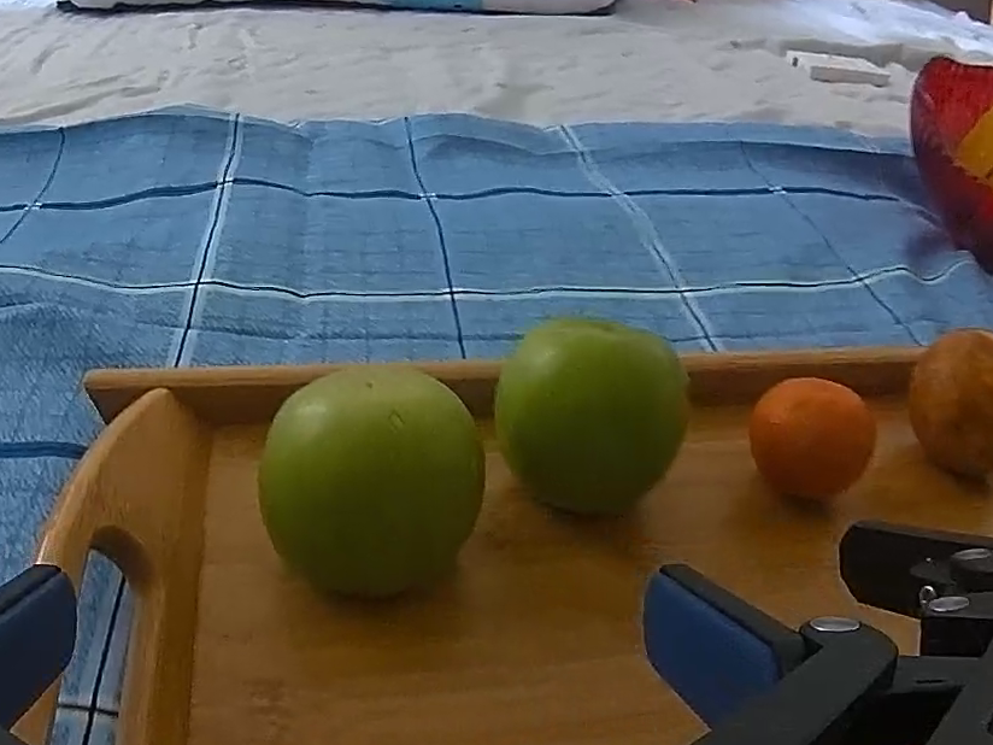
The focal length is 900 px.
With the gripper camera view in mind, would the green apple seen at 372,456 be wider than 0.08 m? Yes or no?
no
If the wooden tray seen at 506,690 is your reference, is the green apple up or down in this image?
up
